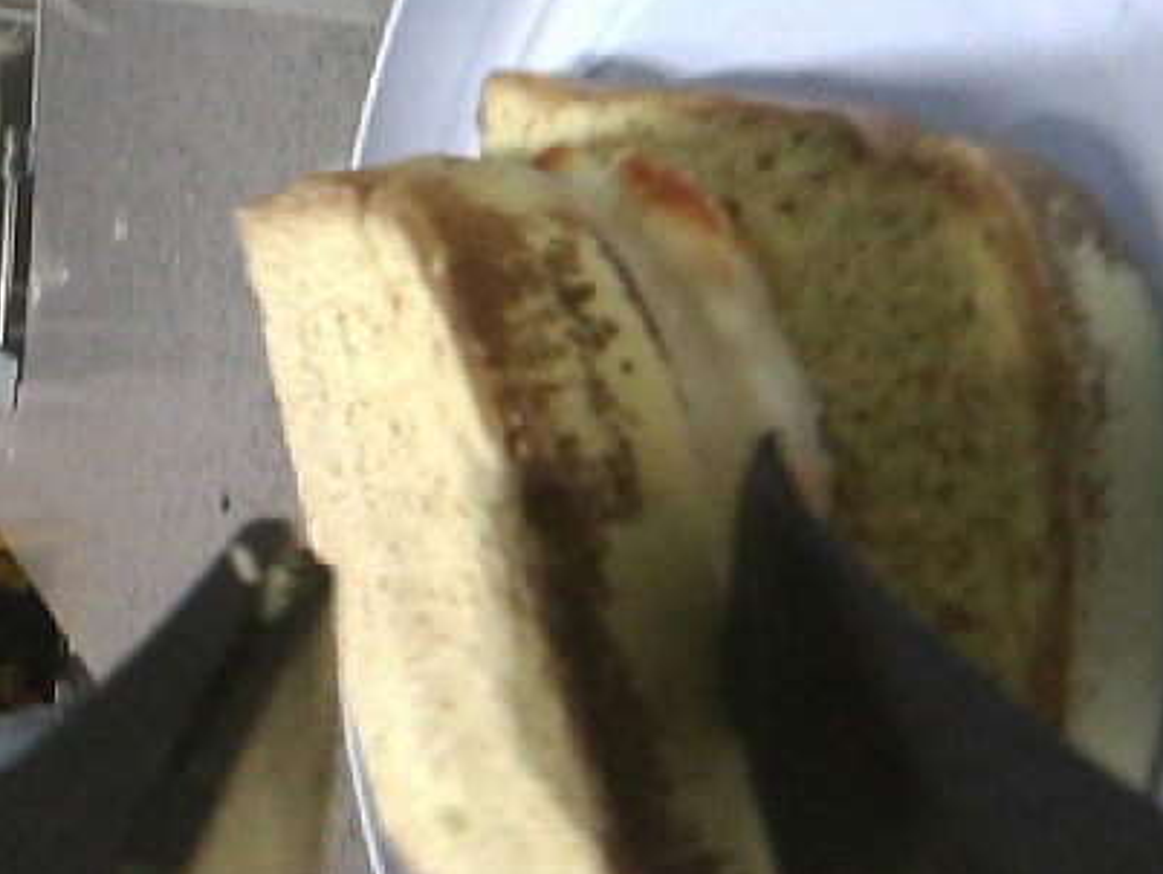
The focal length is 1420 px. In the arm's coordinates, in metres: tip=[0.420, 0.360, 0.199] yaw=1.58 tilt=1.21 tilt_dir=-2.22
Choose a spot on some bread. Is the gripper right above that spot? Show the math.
Bread: pixel (961, 305)
Spot straight below the gripper: (594, 619)
Error right in the image ~ -0.003 m
Error up in the image ~ 0.030 m
Image right, in the arm's axes = (cos(yaw), sin(yaw)) = (cos(1.58), sin(1.58)) = (-0.009, 1.000)
Image up, in the arm's axes = (-sin(yaw), cos(yaw)) = (-1.000, -0.009)
Move = error right * image right + error up * image up = -0.003 * (-0.009, 1.000) + 0.030 * (-1.000, -0.009) = (-0.030, -0.003) m
Goal = tip + move = (0.420, 0.360) + (-0.030, -0.003) = (0.390, 0.357) m
Distance to move = sqrt((-0.030)**2 + (-0.003)**2) = 0.030 m
Lined up (within 0.02 m)? 0.030 >= 0.02, so no
